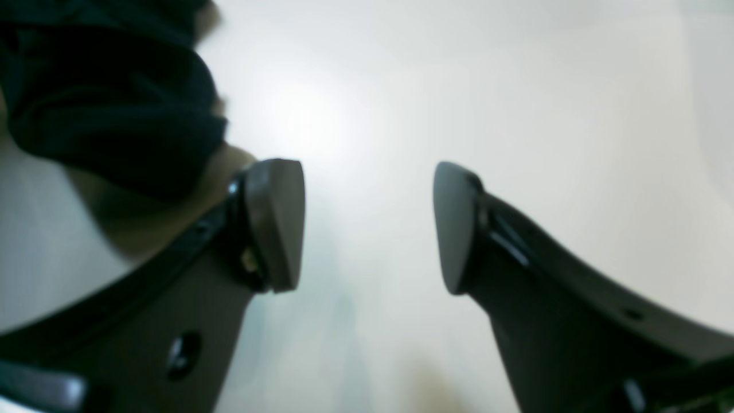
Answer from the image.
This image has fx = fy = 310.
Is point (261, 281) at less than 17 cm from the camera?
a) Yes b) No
a)
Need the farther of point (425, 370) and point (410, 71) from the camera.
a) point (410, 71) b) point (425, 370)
a)
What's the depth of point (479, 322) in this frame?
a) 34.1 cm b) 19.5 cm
b)
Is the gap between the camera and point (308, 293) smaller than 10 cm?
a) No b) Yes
a)
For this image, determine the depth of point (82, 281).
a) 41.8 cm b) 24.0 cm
b)
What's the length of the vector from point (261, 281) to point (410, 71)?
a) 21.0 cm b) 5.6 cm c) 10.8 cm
a)
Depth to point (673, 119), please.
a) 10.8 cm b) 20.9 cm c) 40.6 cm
b)
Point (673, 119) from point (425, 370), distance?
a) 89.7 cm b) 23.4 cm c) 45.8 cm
b)
